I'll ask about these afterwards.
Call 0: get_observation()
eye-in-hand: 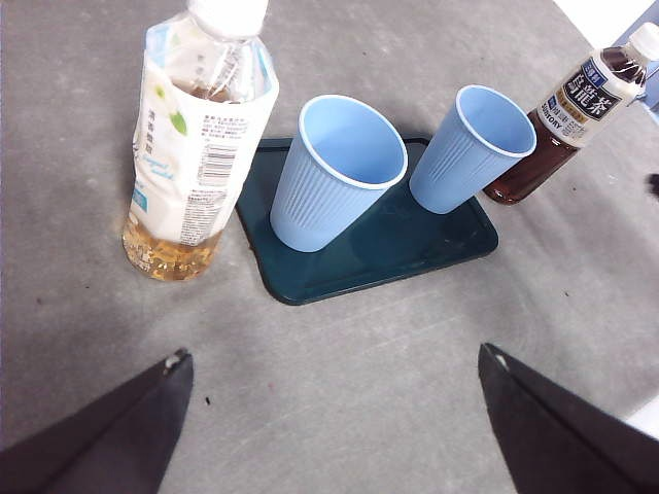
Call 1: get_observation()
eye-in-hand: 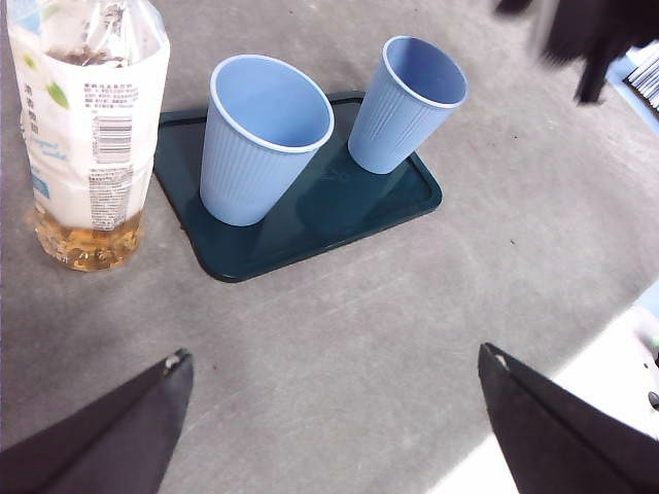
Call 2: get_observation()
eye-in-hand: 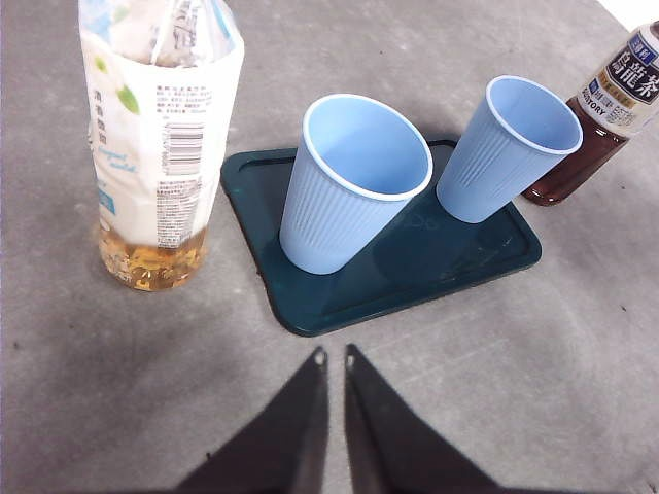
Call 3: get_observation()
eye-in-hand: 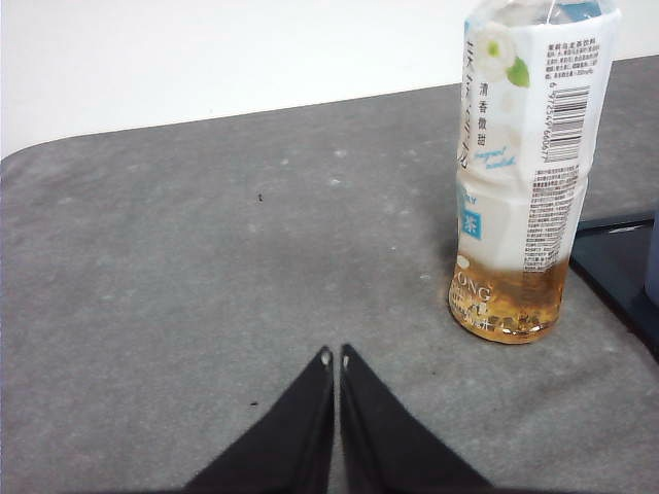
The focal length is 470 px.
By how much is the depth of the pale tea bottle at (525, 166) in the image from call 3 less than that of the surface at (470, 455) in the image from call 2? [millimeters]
111 millimetres
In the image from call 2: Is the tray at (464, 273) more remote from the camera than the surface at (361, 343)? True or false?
true
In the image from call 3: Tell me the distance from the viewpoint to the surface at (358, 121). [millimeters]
613 millimetres
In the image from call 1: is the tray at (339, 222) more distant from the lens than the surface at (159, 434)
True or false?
true
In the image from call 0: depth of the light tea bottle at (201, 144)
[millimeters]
224 millimetres
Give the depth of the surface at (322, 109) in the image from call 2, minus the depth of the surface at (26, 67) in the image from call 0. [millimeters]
-99 millimetres
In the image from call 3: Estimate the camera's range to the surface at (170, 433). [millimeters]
245 millimetres
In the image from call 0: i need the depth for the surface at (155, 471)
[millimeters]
103 millimetres
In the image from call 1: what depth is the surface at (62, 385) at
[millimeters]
275 millimetres
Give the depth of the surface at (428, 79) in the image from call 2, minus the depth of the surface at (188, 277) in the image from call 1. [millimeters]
211 millimetres
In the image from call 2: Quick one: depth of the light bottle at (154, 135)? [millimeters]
179 millimetres
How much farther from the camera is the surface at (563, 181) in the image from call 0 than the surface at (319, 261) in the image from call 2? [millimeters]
301 millimetres
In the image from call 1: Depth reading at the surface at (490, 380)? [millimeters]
113 millimetres
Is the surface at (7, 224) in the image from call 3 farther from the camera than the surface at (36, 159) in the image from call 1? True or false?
true
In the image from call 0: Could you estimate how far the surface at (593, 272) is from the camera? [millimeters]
550 millimetres
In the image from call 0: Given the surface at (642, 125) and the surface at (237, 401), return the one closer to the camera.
the surface at (237, 401)
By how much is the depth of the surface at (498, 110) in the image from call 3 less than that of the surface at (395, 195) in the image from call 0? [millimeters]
279 millimetres
